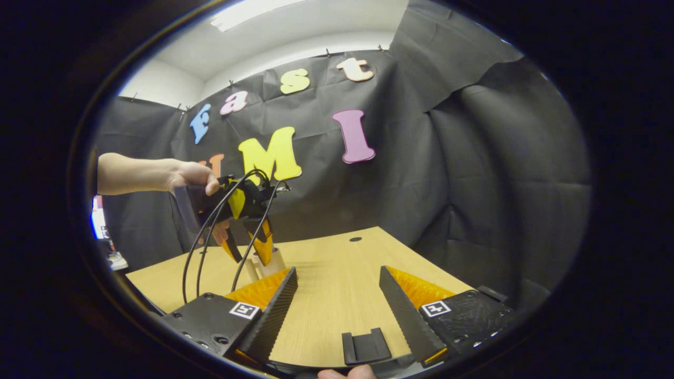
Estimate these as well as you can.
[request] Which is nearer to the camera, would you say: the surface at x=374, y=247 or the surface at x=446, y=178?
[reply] Closer: the surface at x=374, y=247
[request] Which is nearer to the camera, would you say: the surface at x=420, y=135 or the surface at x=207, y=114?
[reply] Closer: the surface at x=420, y=135
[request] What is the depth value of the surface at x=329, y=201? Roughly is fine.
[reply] It's about 0.81 m away.
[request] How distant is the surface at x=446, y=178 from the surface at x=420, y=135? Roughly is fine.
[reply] Approximately 0.28 m.
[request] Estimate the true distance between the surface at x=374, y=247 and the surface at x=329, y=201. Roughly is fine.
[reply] Looks like 0.36 m.
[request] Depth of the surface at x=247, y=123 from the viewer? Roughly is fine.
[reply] Looks like 0.88 m.
